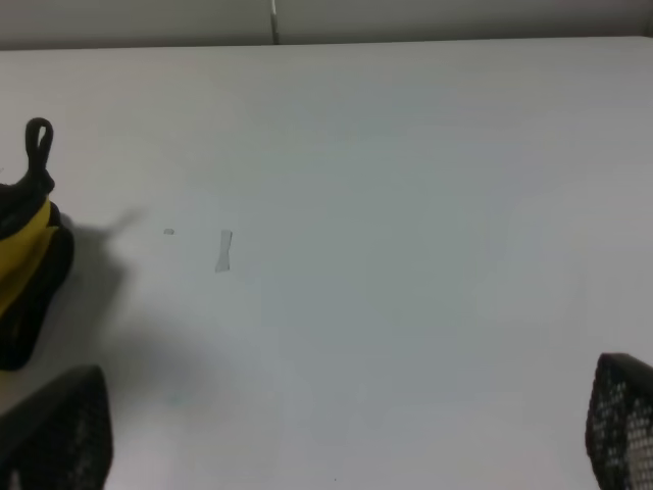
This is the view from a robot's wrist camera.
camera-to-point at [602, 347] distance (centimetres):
40.4
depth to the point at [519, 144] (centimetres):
54.3
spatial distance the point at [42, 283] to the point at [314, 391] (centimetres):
19.3
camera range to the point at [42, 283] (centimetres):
41.2
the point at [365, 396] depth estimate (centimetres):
38.4
